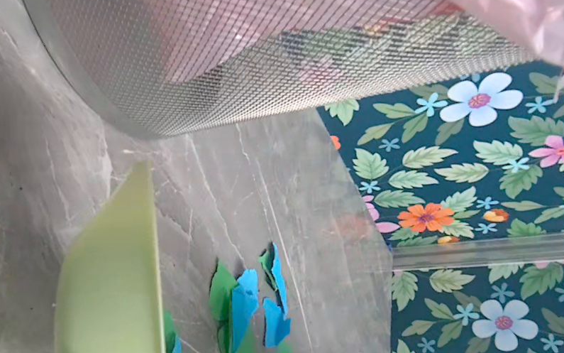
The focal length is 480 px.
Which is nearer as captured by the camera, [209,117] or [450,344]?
[209,117]

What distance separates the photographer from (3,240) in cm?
21.6

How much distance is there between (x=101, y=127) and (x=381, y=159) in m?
0.597

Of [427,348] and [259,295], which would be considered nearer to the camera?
[259,295]

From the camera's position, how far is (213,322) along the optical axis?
38.8 centimetres

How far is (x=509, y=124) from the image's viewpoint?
77.2cm

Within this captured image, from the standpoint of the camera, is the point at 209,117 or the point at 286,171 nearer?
the point at 209,117

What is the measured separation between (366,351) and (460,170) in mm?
300

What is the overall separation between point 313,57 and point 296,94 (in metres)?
0.042

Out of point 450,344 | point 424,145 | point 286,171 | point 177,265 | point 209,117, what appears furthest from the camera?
point 450,344

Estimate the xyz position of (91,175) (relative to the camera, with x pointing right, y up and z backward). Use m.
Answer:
(-0.120, 0.002, -0.283)

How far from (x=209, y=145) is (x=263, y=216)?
112 millimetres

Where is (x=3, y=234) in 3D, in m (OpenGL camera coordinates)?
(-0.142, -0.026, -0.217)

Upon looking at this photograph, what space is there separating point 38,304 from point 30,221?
0.141 ft

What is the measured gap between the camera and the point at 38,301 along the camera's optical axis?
229 mm

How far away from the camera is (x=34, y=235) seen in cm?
23.5

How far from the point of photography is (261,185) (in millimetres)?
512

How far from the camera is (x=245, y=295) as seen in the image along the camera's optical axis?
1.398 feet

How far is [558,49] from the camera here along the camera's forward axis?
18.8 centimetres

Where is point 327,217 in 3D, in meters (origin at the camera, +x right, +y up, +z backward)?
(0.053, -0.056, -0.682)

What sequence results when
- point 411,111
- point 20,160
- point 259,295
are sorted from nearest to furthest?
point 20,160 < point 259,295 < point 411,111

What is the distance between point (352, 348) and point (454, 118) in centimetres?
33.1

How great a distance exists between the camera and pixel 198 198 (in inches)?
15.60
